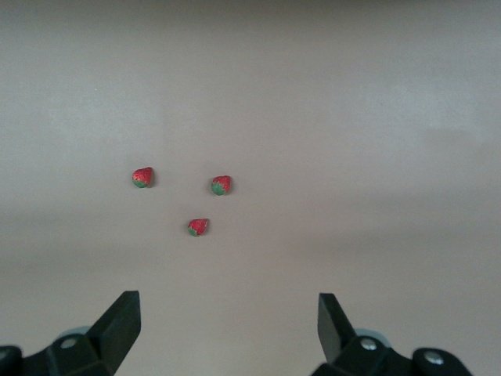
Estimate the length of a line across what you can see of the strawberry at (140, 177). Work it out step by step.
Actual size ≈ 3.5 cm
Opposite edges: (132, 180), (153, 175)
Apparent size = √((153 − 132)² + (180 − 175)²) = 22 px
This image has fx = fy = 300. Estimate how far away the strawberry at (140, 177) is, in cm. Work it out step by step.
Distance from the camera = focal length × actual size ÷ apparent size = 300 × 3.5 ÷ 22 = 47.7 cm
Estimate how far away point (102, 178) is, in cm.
54.1
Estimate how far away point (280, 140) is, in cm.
53.9
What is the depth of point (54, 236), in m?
0.555
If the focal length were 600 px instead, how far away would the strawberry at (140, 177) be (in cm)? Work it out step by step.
Distance from the camera = focal length × actual size ÷ apparent size = 600 × 3.5 ÷ 22 = 95.5 cm
